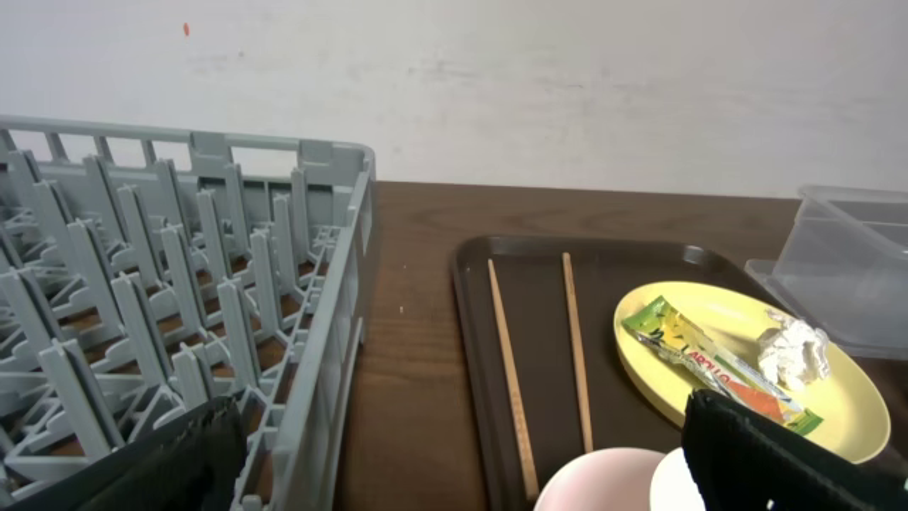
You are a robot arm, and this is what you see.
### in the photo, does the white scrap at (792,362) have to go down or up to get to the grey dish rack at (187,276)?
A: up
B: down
A

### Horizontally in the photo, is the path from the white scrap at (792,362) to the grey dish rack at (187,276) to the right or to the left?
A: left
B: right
A

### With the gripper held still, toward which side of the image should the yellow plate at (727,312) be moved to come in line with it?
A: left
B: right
A

